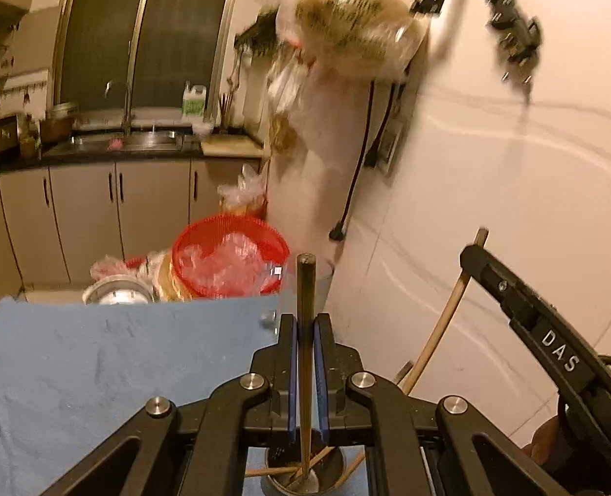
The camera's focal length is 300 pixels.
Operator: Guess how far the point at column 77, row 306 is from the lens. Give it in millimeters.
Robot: Somewhere near 441mm.
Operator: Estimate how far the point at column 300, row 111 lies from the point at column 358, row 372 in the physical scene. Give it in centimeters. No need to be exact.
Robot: Best guess: 60cm.
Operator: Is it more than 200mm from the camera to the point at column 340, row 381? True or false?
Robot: False.
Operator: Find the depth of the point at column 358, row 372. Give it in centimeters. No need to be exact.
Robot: 8cm, roughly.
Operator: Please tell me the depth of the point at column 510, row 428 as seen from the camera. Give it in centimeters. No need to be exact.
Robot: Roughly 30cm from the viewpoint.
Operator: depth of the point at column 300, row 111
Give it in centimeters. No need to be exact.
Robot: Approximately 58cm.
